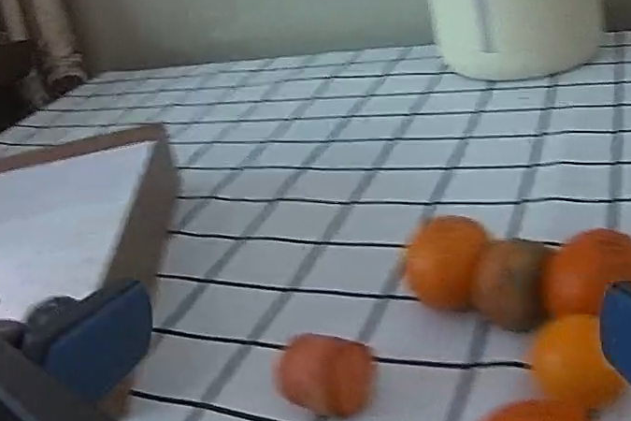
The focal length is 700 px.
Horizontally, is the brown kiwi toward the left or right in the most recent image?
right

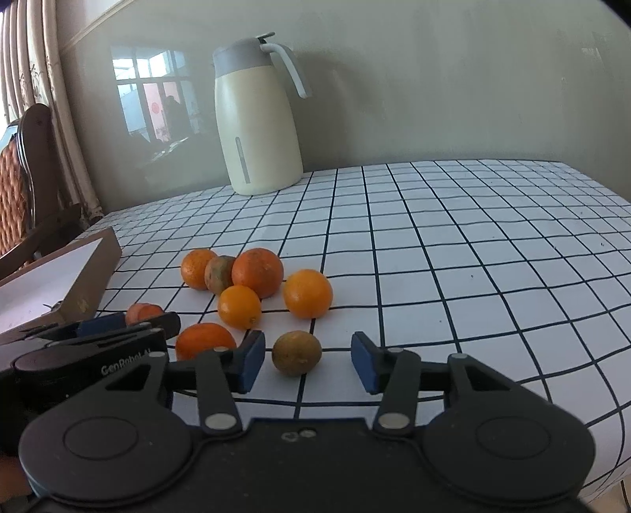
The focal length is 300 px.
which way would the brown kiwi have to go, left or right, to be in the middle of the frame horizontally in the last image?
right

